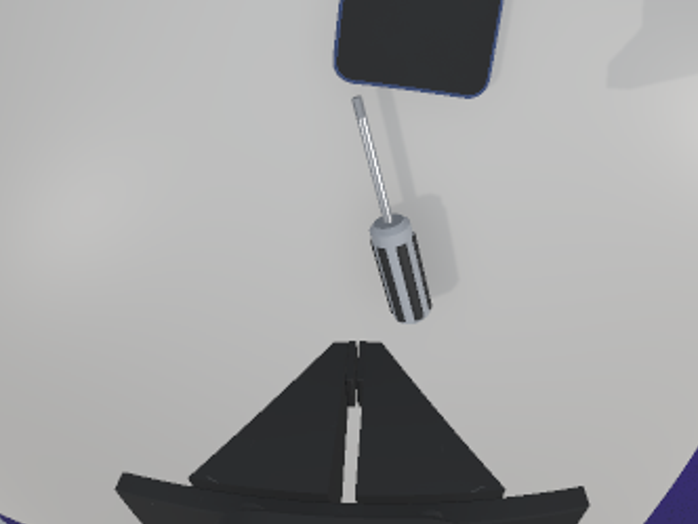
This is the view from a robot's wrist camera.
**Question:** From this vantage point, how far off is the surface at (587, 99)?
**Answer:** 0.207 metres

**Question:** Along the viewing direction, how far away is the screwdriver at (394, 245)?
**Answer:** 0.233 metres

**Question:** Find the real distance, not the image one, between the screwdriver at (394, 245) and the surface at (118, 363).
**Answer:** 0.252 metres

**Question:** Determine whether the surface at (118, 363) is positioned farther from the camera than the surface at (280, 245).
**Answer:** yes

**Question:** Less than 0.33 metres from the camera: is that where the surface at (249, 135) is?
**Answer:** yes

